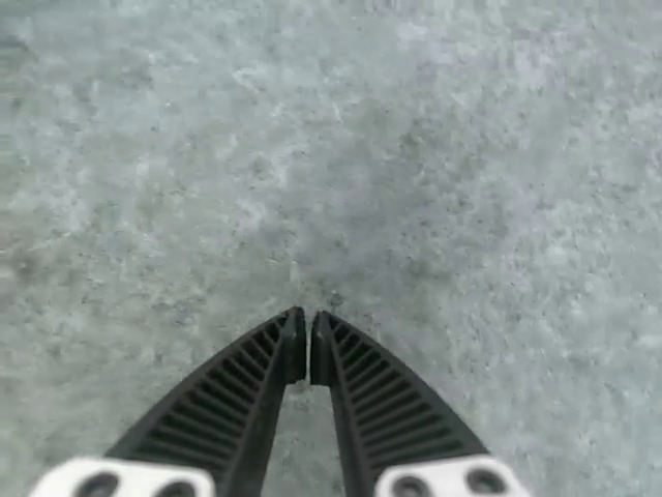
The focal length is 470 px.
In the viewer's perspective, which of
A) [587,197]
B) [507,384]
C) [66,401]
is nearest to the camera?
[66,401]

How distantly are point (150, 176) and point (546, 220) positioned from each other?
5.96 inches

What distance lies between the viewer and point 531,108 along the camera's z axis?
0.199 m

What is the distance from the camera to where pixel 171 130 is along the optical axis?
0.559 ft

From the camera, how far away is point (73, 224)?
0.516 feet

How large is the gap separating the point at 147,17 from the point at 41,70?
4.3 centimetres

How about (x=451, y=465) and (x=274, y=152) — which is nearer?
(x=451, y=465)

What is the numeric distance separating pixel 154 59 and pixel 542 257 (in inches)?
6.51

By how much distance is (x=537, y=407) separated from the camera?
0.167 meters

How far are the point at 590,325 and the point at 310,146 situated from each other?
12.5 cm

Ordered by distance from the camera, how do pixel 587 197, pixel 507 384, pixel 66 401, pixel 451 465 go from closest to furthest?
pixel 451 465
pixel 66 401
pixel 507 384
pixel 587 197

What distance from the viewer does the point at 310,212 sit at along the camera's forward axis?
172 millimetres

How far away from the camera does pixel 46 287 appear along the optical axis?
0.496 ft

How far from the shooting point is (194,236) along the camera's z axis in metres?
0.163

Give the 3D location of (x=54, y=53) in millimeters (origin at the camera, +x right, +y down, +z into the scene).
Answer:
(-99, -69, 171)

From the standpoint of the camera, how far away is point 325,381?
119mm

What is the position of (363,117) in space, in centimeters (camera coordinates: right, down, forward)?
(1.5, -4.9, 18.5)

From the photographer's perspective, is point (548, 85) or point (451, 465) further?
point (548, 85)

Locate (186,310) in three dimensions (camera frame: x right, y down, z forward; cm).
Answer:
(-4.6, 2.2, 15.6)

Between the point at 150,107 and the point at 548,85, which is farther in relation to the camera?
the point at 548,85

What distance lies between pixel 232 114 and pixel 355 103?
0.048 metres

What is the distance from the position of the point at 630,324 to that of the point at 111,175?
0.199 m

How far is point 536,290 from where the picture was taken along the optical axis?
0.179 meters
